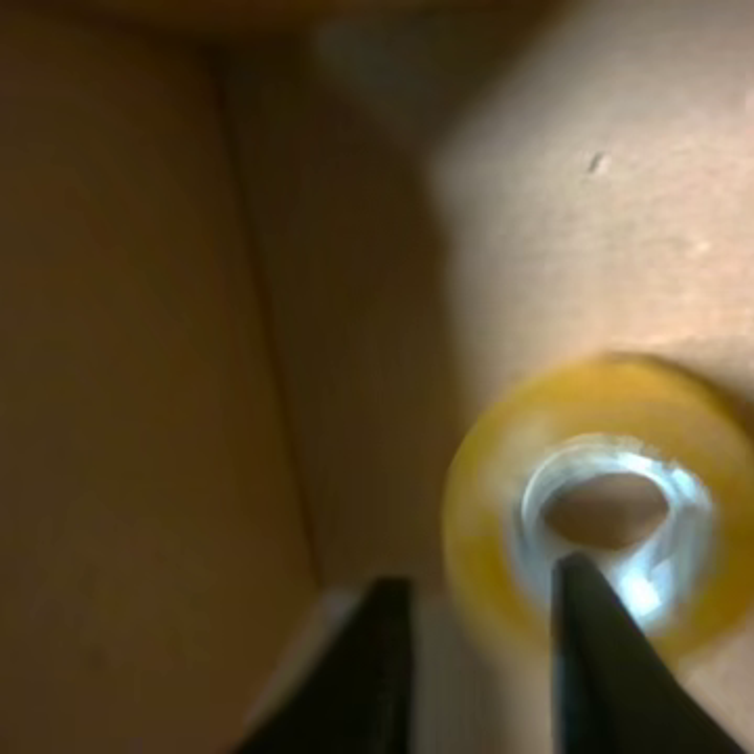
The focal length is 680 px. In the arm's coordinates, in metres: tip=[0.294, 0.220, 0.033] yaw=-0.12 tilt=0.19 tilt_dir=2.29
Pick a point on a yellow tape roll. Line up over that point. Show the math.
Yellow tape roll: at (618, 401)
Where the gripper would land: (501, 493)
Error right in the image ≈ 0.021 m
Error up in the image ≈ 0.020 m
Image right, in the arm's axes = (cos(yaw), sin(yaw)) = (cos(-0.12), sin(-0.12)) = (0.993, -0.120)
Image up, in the arm's axes = (-sin(yaw), cos(yaw)) = (0.120, 0.993)
Move = error right * image right + error up * image up = 0.021 * (0.993, -0.120) + 0.020 * (0.120, 0.993) = (0.023, 0.017) m
Target = tip + move = (0.294, 0.220) + (0.023, 0.017) = (0.317, 0.237) m
Length of the move = sqrt(0.023^2 + 0.017^2) = 0.029 m
Lined up before the move (within 0.02 m)? 0.029 >= 0.02, so no
